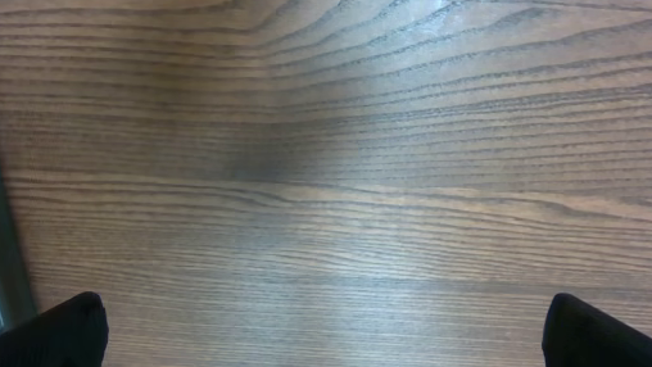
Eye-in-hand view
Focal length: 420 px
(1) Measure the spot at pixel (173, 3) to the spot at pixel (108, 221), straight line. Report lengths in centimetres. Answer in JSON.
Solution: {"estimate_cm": 15.8}
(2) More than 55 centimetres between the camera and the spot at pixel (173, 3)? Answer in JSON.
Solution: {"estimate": false}
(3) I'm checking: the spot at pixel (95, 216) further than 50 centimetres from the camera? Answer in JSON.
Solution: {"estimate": false}
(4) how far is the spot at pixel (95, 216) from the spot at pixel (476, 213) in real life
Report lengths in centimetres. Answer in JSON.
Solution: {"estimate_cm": 27.0}
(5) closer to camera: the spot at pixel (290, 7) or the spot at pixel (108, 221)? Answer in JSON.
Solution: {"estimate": "spot at pixel (290, 7)"}
